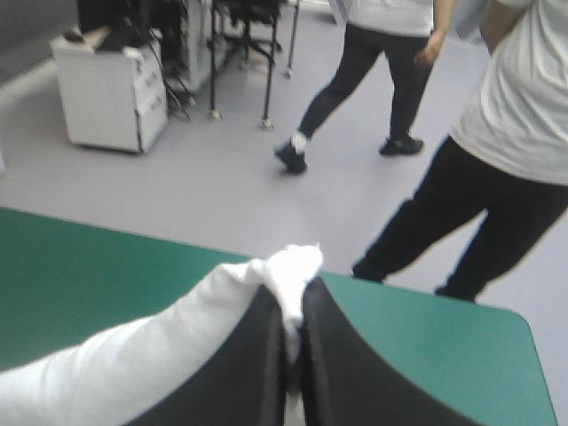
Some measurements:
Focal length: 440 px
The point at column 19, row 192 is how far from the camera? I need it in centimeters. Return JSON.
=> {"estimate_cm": 195.3}
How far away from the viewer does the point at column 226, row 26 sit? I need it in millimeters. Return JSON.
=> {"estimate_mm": 3354}
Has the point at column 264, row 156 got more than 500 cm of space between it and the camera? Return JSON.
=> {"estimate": false}
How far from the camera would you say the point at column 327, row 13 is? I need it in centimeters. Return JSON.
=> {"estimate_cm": 482.1}
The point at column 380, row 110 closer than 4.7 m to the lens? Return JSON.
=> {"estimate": true}
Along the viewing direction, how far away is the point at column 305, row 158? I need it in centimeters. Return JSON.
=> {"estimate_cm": 243.9}
